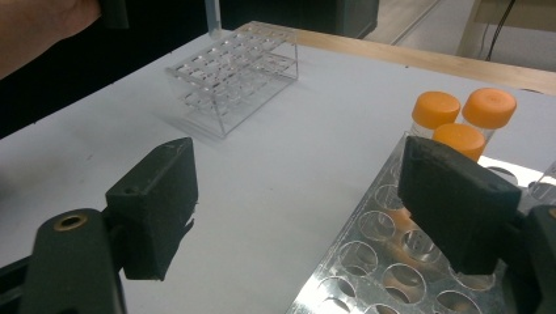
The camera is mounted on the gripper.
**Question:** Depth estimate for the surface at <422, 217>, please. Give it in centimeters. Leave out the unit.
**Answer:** 9.0

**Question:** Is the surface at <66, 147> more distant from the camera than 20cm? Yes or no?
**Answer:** yes

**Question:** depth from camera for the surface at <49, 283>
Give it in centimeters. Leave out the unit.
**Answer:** 4.9

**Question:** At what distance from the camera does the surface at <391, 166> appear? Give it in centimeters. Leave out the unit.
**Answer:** 18.8

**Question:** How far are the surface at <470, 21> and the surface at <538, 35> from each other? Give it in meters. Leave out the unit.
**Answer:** 0.896

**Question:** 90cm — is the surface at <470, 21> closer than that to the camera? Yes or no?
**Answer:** no

